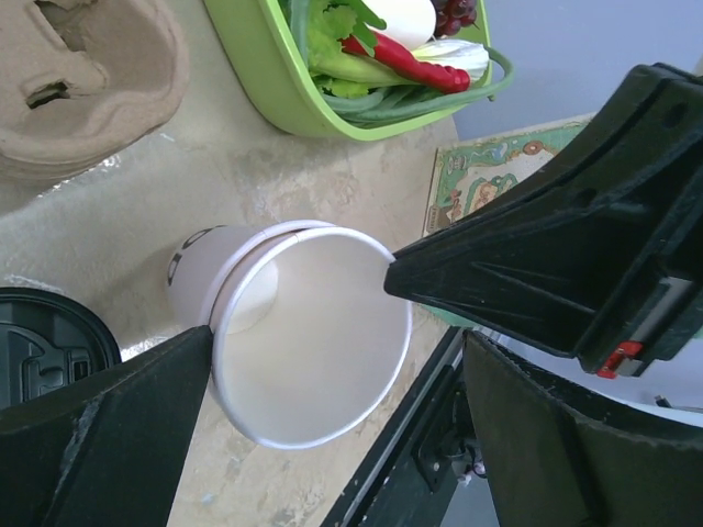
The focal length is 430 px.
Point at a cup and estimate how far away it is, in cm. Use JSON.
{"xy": [313, 337], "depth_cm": 21.1}
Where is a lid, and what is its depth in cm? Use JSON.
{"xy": [55, 343], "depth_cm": 21.2}
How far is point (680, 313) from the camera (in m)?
0.140
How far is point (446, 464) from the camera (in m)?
0.507
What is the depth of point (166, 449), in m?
0.112
